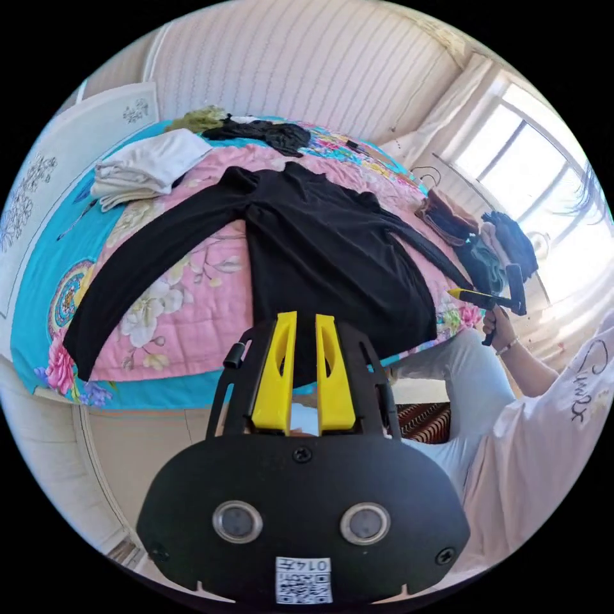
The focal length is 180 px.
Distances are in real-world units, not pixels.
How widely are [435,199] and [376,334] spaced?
2.548ft

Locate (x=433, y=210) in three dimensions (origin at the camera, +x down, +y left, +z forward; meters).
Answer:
(-0.484, -0.585, 0.652)

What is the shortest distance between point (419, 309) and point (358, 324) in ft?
0.63

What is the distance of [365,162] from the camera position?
0.88 metres

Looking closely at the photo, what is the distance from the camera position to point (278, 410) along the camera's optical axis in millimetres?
63

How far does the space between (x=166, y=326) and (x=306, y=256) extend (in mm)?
269

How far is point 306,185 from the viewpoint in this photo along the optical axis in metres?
0.48

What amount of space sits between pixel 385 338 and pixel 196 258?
399mm

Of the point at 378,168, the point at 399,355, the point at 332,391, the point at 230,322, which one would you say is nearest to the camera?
the point at 332,391

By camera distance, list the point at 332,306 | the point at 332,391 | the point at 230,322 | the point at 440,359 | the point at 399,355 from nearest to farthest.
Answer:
the point at 332,391
the point at 230,322
the point at 332,306
the point at 399,355
the point at 440,359

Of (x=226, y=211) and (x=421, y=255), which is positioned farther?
(x=421, y=255)

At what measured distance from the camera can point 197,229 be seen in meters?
0.28

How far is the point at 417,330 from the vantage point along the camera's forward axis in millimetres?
396

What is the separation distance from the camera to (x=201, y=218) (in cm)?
29.4

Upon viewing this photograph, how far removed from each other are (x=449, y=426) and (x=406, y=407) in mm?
198

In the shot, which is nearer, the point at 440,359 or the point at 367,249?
the point at 367,249

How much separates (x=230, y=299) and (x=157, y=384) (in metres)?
0.18

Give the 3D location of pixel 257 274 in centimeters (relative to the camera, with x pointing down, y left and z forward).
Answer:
(-6.4, 9.0, 29.3)

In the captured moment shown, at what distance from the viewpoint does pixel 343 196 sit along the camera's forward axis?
51.5 centimetres

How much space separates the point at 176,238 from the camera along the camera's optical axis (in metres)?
0.26

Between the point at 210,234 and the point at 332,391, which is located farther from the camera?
the point at 210,234

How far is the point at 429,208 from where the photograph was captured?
0.67 meters

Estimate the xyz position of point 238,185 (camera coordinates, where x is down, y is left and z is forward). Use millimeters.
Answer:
(-323, 183, 367)
